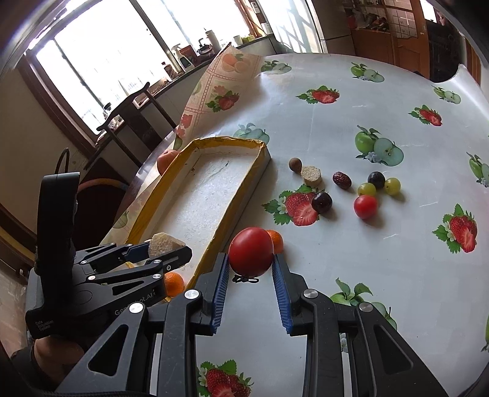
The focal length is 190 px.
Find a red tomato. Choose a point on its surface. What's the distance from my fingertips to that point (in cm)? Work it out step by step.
Where the fingertips would meet: pixel (251, 262), depth: about 12.9 cm
Red tomato: pixel (252, 247), depth: about 11.0 cm
Forward = object depth - fingertip depth = 11.0 - 12.9 = -1.9 cm
Right of the fingertips: about 0.1 cm
Down from the fingertips: about -1.4 cm
Total distance = sqrt(forward^2 + right^2 + down^2) = sqrt((-1.9)^2 + 0.1^2 + (-1.4)^2) = 2.4 cm
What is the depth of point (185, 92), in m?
1.127
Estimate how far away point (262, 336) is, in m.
0.179
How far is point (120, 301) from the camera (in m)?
0.090
